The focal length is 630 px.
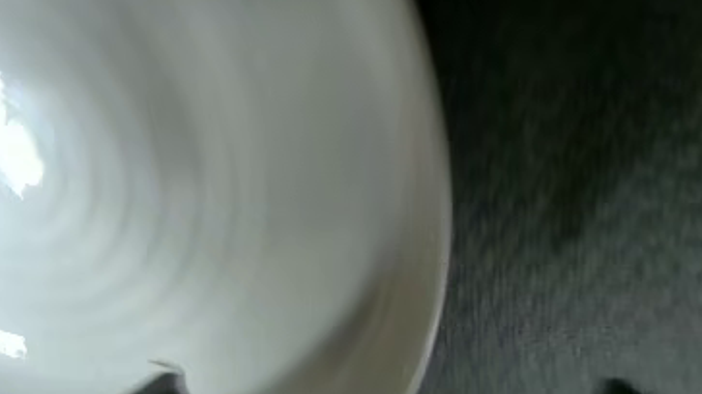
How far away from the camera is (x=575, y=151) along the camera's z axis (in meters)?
0.10

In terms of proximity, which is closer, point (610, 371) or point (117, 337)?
point (610, 371)

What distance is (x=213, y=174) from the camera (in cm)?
11.5

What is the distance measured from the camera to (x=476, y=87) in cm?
10.1

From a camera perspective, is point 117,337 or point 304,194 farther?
point 117,337

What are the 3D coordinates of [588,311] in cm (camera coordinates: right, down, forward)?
(4.4, 2.1, 11.3)

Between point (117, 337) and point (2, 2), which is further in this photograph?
point (117, 337)

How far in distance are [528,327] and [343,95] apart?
0.06m

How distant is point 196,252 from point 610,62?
81 mm

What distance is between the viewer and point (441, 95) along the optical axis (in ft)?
0.34

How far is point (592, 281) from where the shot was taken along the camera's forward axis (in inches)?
4.36

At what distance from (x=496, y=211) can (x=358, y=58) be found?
36 mm

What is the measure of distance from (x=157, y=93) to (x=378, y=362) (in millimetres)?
65

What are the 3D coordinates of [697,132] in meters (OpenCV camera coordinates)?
(0.055, -0.010, 0.096)

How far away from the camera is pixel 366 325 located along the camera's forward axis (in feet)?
0.40

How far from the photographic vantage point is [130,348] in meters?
0.14

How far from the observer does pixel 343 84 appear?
103 mm

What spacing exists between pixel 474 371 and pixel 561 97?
57mm

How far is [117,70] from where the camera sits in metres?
0.11

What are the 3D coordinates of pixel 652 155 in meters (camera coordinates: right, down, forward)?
(0.049, -0.007, 0.099)

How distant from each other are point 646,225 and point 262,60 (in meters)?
0.07
